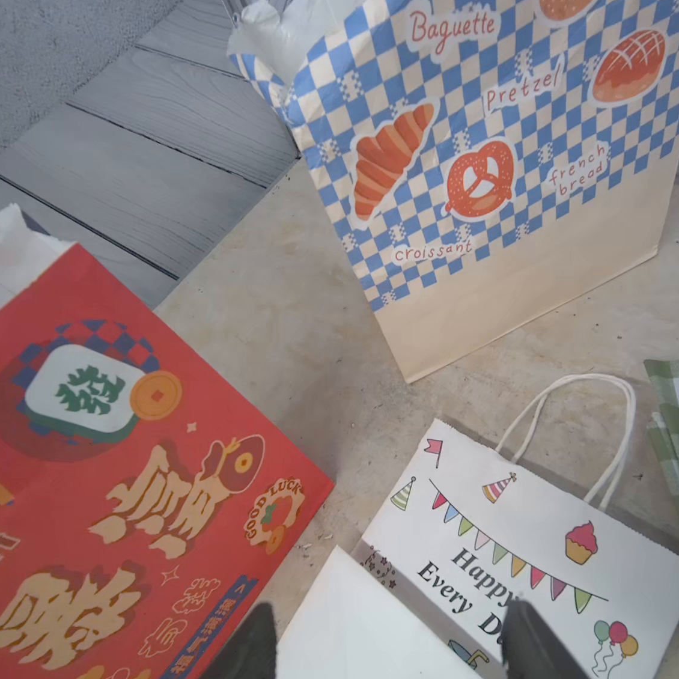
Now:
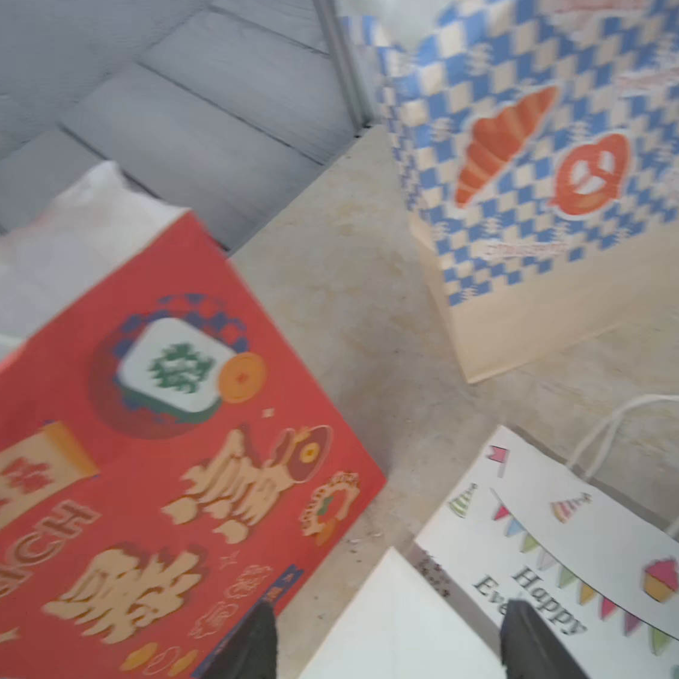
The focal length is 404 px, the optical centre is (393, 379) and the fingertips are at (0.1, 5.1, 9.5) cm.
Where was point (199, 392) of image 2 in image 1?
[111, 412]
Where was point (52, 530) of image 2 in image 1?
out of view
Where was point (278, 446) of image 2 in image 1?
[207, 458]
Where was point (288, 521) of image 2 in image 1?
[230, 532]
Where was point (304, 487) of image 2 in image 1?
[243, 496]
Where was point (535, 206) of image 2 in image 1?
[434, 212]
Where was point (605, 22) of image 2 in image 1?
[462, 45]
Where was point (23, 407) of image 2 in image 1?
out of view
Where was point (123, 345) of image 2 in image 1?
[26, 374]
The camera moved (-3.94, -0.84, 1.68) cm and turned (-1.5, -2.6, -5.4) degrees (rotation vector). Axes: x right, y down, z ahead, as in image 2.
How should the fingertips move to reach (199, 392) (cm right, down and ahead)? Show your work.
Same point in image 1: (111, 412)
Lens distortion: small
With the camera's turn undone = (111, 412) rotated by (1.5, 2.6, 5.4) degrees = (136, 376)
Disparity in x = 136 − 199 = -63 px
Pixels from centre = 136 − 393 = -257 px
Depth = (focal length × move right − pixels from centre × move ahead) ÷ disparity = (404 × (-3.94) − (-257) × 1.68) ÷ (-63) = (-1591.76 − (-431.76)) ÷ (-63) = -1160 ÷ (-63) = 18.4 cm
Right of the camera = (x − centre x) × depth ÷ focal length = (199 − 393) × 18.4 ÷ 404 = -8.8 cm
Down from the camera = (y − centre y) × depth ÷ focal length = (392 − 379) × 18.4 ÷ 404 = 0.6 cm
Offset = (right, down, depth) − fingertips = (-8.8, 0.6, 18.4) − (0.1, 5.1, 9.5) = (-8.9, -4.5, 8.9) cm
Between the fingers? no
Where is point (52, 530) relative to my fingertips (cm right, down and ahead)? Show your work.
Same point in image 1: out of view, so can't triangulate
Depth ≈ 17.2 cm
Right of the camera ≈ -14.6 cm
Down from the camera ≈ 6.0 cm
Offset = (right, down, depth) − fingertips = (-14.6, 6.0, 17.2) − (0.1, 5.1, 9.5) = (-14.7, 0.9, 7.7) cm
Between the fingers? no
